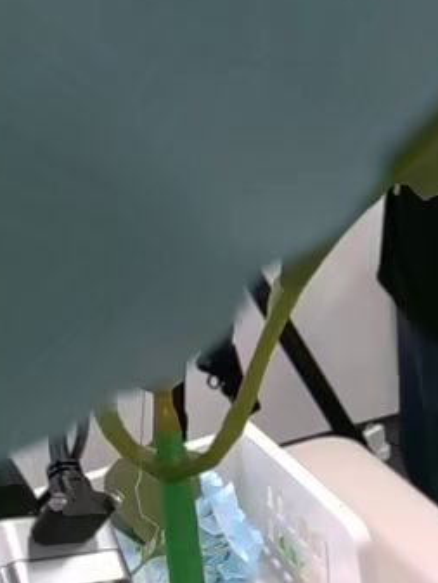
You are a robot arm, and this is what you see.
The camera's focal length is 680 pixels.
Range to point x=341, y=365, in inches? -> 95.5 in
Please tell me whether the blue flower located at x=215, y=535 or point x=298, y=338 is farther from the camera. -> Point x=298, y=338
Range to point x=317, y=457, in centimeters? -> 87.9 cm
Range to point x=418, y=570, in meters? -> 0.632 m
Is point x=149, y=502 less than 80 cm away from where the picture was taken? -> Yes
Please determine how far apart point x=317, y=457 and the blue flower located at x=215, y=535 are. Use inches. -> 11.7 in
